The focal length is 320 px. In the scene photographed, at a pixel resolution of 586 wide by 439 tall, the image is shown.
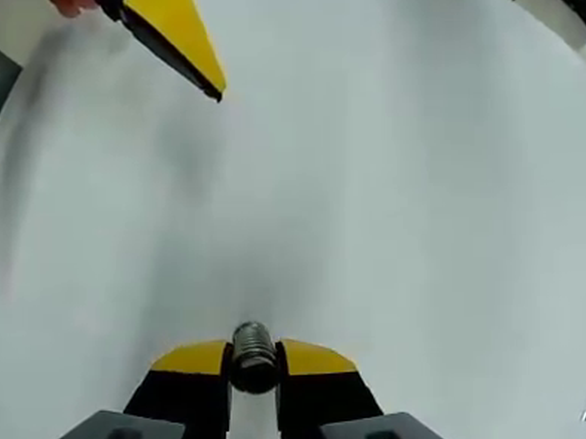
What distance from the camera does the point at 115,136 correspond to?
14.4 cm

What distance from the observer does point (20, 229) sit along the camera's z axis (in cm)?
12.4

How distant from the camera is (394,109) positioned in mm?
177

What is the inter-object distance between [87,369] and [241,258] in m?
0.10

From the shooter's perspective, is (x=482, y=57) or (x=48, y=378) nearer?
(x=48, y=378)

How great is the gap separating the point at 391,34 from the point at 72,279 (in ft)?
0.83

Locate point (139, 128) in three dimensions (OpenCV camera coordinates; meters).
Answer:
(-0.080, -0.048, 0.147)

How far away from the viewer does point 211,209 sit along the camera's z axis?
0.14 m

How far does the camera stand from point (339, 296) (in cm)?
14.7

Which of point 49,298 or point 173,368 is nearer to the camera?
point 173,368

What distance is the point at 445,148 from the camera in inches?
7.02

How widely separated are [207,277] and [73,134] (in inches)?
4.37

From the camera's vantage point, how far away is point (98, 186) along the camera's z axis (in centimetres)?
13.7

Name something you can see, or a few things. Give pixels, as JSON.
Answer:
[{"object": "spring", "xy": [253, 359]}]

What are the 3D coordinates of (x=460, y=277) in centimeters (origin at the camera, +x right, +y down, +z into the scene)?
(9.8, 3.4, 16.2)

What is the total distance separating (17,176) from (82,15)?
0.435 feet

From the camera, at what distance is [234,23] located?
0.17m
